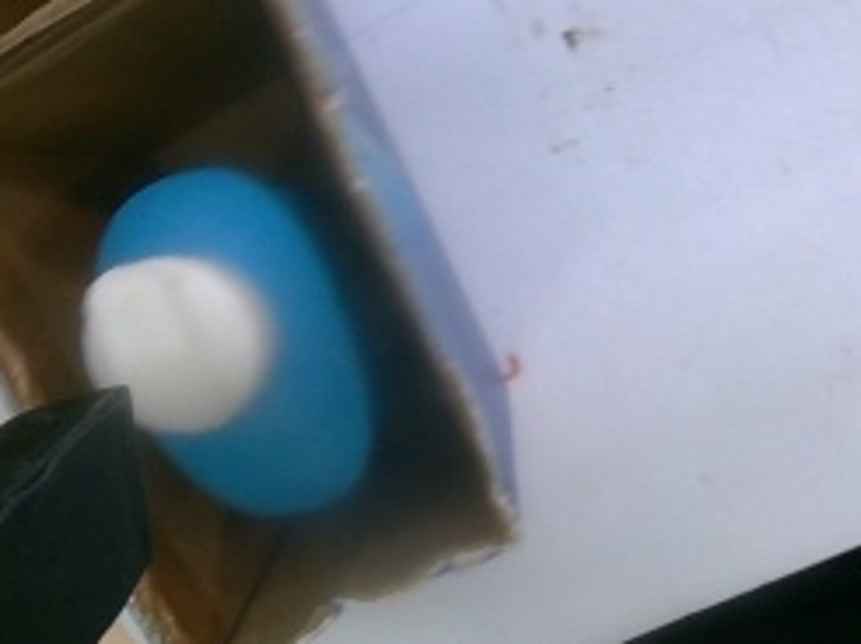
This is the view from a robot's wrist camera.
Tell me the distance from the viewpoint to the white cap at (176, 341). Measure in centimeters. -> 13.4 cm
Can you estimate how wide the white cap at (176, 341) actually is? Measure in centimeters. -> 3.2 cm
